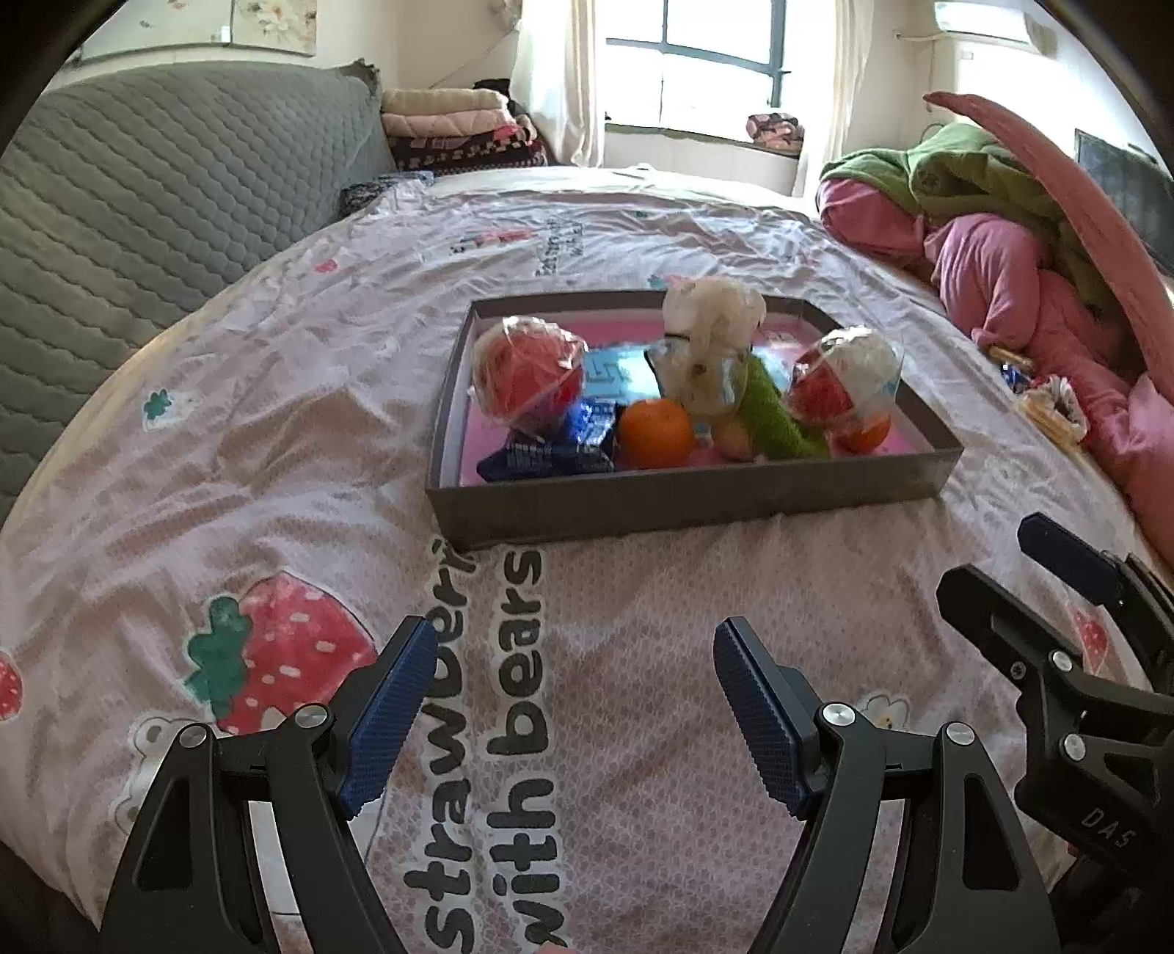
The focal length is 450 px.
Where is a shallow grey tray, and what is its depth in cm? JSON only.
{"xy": [689, 500], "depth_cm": 19.6}
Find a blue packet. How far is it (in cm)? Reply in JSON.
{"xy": [547, 452], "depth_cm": 20.2}
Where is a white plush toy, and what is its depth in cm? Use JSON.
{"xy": [708, 335], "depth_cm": 21.5}
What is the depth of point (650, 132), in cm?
204.0
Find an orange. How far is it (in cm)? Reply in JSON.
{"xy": [653, 433], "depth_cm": 21.4}
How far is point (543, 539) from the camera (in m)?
0.201
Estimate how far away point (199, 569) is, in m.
0.170
